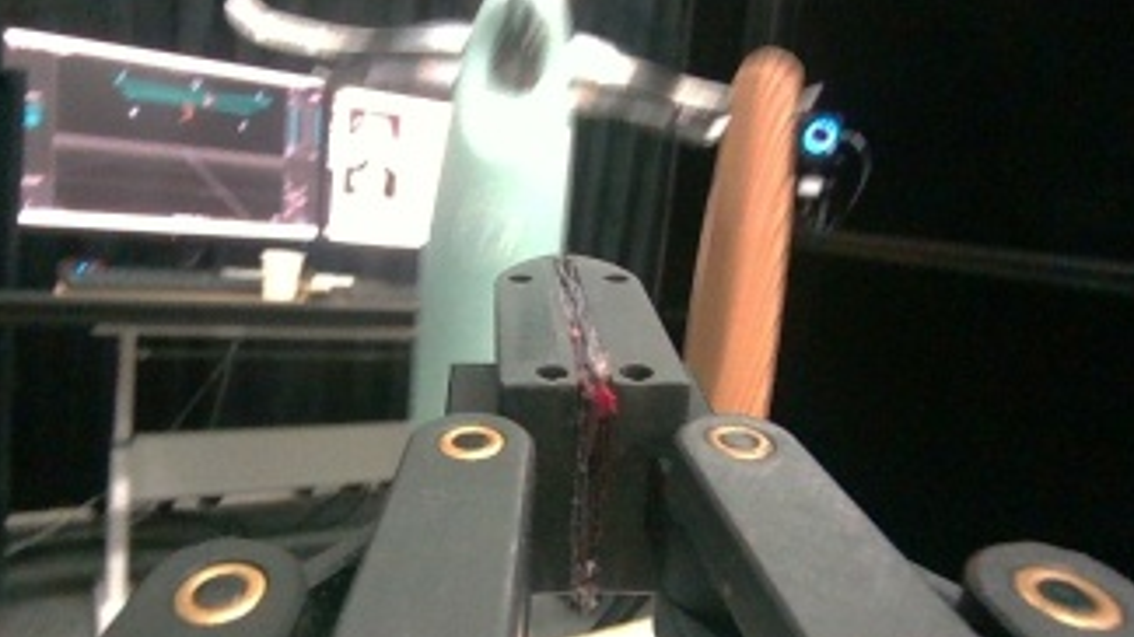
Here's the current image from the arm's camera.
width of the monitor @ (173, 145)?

0.34 meters.

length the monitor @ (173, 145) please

0.53 meters.

